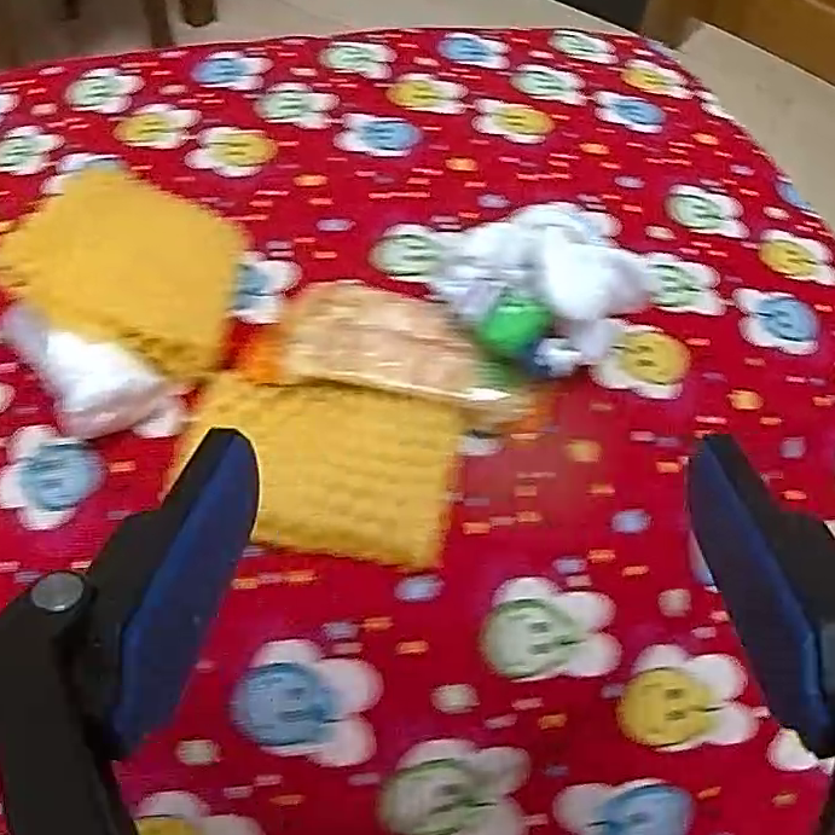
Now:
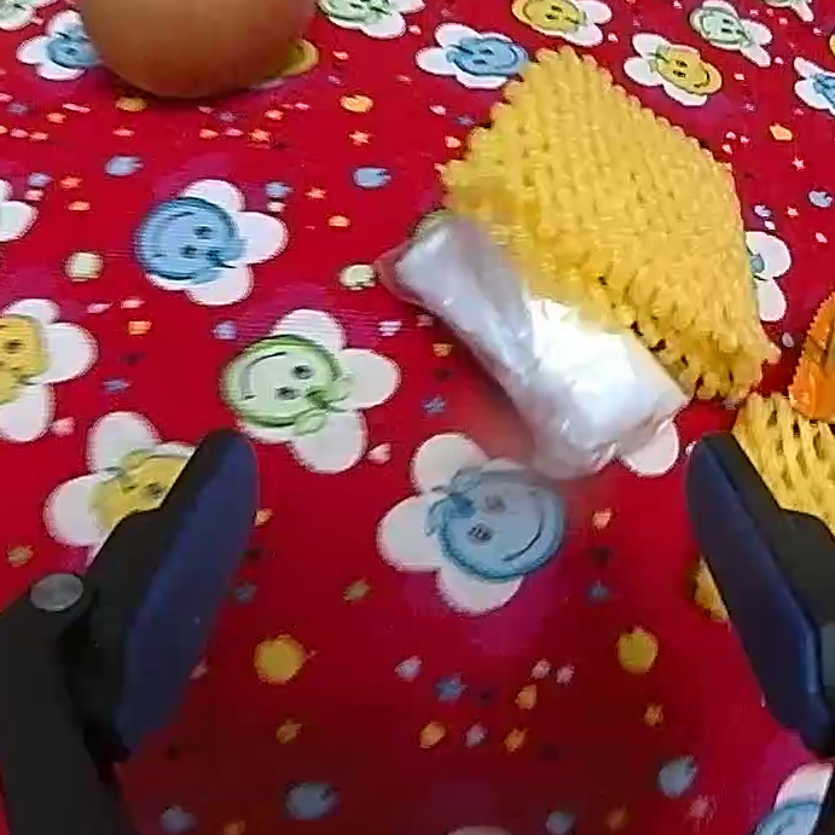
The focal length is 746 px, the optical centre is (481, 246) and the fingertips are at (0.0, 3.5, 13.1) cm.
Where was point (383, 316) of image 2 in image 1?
[5, 360]
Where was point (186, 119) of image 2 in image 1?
out of view
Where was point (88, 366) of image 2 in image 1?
out of view
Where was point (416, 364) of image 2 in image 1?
[21, 386]
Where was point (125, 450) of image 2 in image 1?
out of view
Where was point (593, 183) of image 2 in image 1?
[84, 253]
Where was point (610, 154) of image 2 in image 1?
[113, 234]
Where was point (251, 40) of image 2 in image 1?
out of view
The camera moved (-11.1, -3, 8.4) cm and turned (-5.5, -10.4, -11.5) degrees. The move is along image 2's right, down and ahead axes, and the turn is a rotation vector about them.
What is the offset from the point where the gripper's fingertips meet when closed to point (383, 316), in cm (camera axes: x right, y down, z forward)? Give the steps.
Same point in image 1: (5, 360)
Lens distortion: too large to triangulate
Depth ≈ 17.8 cm
Right of the camera = (x − centre x) × depth ÷ focal length = (383 − 481) × 17.8 ÷ 746 = -2.3 cm
Down from the camera = (y − centre y) × depth ÷ focal length = (316 − 246) × 17.8 ÷ 746 = 1.7 cm
From the fingertips = (right, down, depth) − fingertips = (-2.3, 1.7, 17.8) − (0.0, 3.5, 13.1) = (-2.3, -1.8, 4.7) cm
Would closing now pinch that exact spot? no
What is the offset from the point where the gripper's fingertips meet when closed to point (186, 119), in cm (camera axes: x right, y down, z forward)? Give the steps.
Same point in image 1: out of view, so can't triangulate
Depth ≈ 21.3 cm
Right of the camera ≈ -9.0 cm
Down from the camera ≈ -3.9 cm
From the fingertips = (right, down, depth) − fingertips = (-9.0, -3.9, 21.3) − (0.0, 3.5, 13.1) = (-9.0, -7.4, 8.2) cm
Would closing now pinch that exact spot? no
